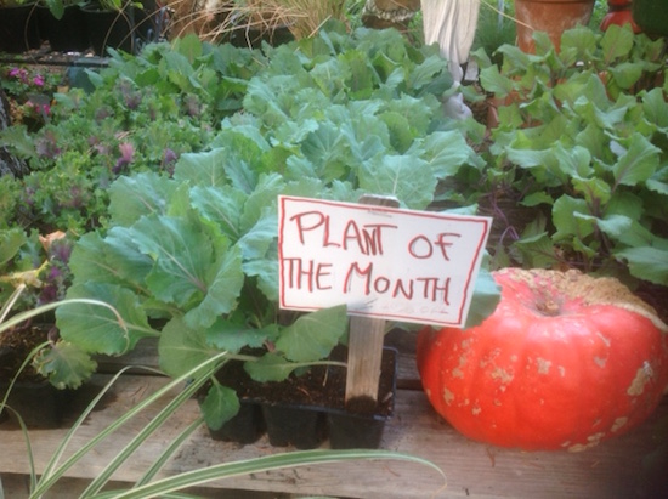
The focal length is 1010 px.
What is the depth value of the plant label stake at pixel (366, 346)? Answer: About 34.2 in.
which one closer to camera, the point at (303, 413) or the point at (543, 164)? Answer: The point at (303, 413).
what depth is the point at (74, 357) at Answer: About 37.4 in.
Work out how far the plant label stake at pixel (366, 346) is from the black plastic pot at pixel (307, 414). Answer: About 4.0 in.
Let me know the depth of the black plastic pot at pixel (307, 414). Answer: About 36.4 in.
